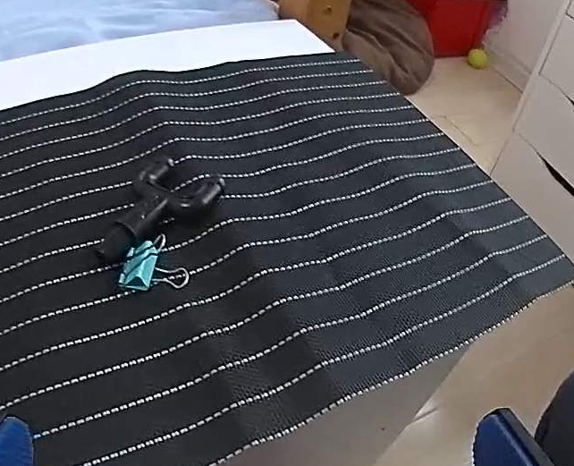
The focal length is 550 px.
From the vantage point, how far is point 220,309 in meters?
0.274

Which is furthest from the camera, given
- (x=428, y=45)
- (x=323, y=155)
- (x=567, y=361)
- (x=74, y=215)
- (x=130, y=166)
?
(x=428, y=45)

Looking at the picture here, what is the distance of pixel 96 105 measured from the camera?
1.254ft

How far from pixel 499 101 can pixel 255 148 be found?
1427mm

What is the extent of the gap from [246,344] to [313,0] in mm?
431

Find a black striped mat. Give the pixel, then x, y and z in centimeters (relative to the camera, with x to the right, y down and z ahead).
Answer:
(248, 326), at (-1.9, 4.6, 26.9)

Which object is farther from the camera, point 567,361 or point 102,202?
point 567,361

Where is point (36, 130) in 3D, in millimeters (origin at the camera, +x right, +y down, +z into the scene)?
(-175, -75, 355)

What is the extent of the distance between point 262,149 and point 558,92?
2.866 ft

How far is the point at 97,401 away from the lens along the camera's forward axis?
0.743 feet

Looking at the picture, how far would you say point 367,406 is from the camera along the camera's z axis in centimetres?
41.6

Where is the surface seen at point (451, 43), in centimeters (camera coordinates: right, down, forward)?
(53.0, -61.2, 164.9)

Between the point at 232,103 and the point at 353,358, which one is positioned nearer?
the point at 353,358

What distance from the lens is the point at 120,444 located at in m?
0.214

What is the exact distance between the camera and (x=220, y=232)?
0.306m

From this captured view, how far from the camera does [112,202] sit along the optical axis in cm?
31.6

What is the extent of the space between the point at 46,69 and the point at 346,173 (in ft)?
0.862

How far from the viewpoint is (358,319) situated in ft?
0.934
